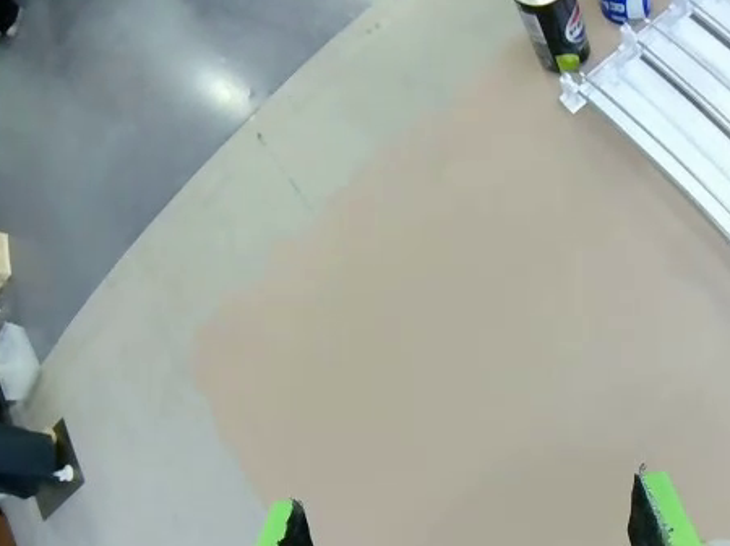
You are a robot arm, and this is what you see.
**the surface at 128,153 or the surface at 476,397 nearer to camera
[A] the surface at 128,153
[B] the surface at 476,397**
B

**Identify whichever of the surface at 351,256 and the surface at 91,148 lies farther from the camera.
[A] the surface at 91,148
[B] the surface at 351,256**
A

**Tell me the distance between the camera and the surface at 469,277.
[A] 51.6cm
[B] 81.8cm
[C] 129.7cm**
A

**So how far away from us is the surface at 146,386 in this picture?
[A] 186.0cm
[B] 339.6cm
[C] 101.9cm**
A

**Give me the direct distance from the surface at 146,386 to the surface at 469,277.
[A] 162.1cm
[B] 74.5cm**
A

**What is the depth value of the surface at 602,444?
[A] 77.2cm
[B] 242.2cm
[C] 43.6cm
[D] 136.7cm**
C

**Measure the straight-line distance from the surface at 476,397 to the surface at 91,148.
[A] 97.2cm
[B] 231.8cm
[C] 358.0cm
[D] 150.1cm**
B

